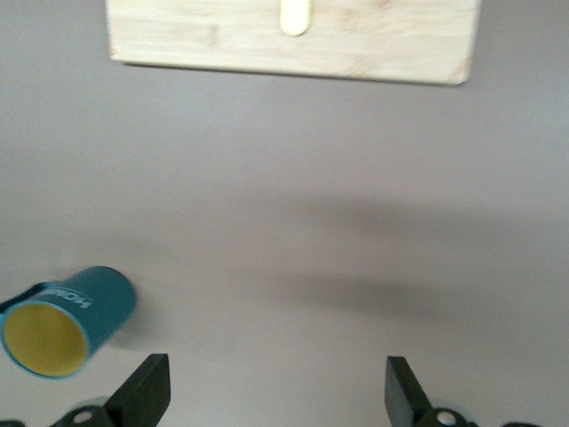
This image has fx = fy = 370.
Operator: At what distance from the camera does the teal cup at (53, 325) appear, in inches? Number only.
Robot: 13.6
Operator: Is the teal cup at (53, 325) on the gripper's right or left side?
Robot: left
